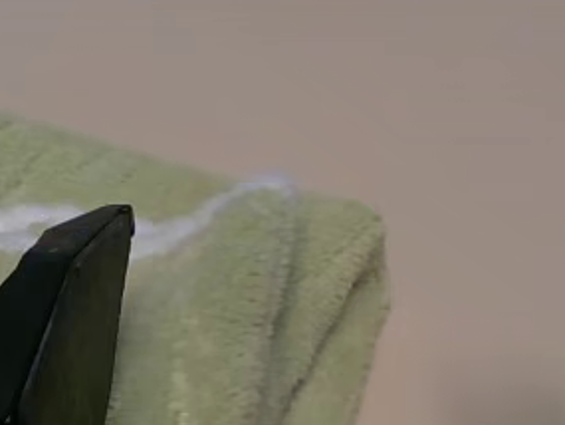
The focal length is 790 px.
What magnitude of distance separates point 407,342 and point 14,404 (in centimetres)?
13.4

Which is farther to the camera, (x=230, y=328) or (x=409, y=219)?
(x=409, y=219)

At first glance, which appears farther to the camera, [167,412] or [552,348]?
[552,348]

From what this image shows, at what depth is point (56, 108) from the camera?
0.28 metres

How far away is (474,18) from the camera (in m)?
0.33

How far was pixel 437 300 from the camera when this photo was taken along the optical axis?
0.681 ft

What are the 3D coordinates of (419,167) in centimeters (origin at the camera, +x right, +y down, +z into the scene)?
(4.4, -1.5, 25.1)

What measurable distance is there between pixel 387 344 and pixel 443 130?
0.321 feet

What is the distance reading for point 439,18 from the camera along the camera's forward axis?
0.33m

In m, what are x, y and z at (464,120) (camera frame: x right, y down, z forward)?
(0.063, -0.032, 0.272)

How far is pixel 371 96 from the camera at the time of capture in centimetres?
28.6

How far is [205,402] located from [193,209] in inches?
2.22

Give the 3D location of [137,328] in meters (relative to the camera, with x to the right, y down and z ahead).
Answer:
(-0.026, 0.020, 0.141)

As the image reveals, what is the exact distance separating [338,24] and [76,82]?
4.41 inches

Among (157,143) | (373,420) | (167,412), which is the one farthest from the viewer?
(157,143)

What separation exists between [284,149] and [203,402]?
137 mm

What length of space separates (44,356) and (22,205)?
10.7cm

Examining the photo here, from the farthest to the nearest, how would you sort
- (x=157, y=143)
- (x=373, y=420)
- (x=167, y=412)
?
1. (x=157, y=143)
2. (x=373, y=420)
3. (x=167, y=412)

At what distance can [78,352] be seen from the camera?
0.319ft

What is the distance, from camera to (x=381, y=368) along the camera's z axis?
0.19 metres

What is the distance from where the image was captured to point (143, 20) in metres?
0.34

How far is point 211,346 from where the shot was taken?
0.14 metres

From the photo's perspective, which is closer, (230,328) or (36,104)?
(230,328)
